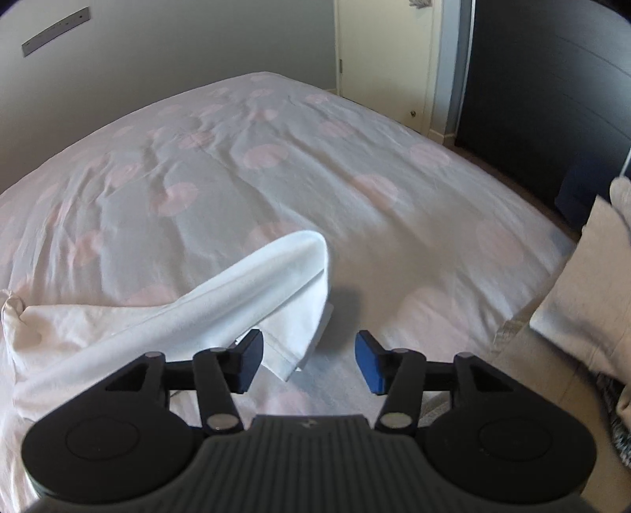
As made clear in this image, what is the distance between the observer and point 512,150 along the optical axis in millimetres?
1055

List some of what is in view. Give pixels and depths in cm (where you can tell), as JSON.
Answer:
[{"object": "door", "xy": [379, 51], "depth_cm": 136.1}, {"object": "dark wardrobe", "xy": [552, 99]}]

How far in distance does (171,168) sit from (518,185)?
1410 mm

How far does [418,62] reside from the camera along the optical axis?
119.0cm

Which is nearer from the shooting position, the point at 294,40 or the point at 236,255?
the point at 236,255

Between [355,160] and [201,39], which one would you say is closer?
[355,160]

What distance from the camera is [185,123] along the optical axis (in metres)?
0.551

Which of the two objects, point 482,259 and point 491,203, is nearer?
point 482,259

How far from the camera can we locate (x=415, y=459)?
43 millimetres

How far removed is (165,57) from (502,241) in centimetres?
168.3

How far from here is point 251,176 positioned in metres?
0.383

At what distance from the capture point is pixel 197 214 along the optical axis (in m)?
0.335

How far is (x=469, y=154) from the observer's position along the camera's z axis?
128.9 centimetres

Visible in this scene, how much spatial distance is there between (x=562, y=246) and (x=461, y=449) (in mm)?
393

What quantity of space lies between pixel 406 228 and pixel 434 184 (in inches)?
4.23

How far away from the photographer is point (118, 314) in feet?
0.803

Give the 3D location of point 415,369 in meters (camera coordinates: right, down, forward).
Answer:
(0.031, 0.032, 0.080)

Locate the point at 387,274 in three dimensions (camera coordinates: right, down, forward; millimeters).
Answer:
(72, 12, 268)
